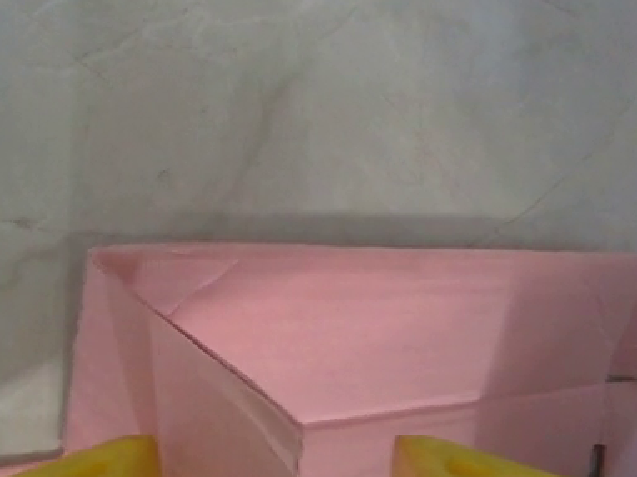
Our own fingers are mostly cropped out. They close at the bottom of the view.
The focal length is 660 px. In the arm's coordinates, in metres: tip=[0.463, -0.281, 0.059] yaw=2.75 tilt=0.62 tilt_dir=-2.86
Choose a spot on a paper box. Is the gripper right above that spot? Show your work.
Paper box: at (446, 339)
Going straight down, the gripper lands at: (186, 401)
Error right in the picture ≈ 0.061 m
Error up in the picture ≈ 0.005 m
Picture right, in the arm's axes = (cos(yaw), sin(yaw)) = (cos(2.75), sin(2.75)) = (-0.924, 0.382)
Picture up, in the arm's axes = (-sin(yaw), cos(yaw)) = (-0.382, -0.924)
Move = error right * picture right + error up * picture up = 0.061 * (-0.924, 0.382) + 0.005 * (-0.382, -0.924) = (-0.058, 0.019) m
Goal = tip + move = (0.463, -0.281) + (-0.058, 0.019) = (0.405, -0.262) m
Distance to move = sqrt((-0.058)^2 + 0.019^2) = 0.061 m
Lined up (within 0.02 m)? 0.061 >= 0.02, so no
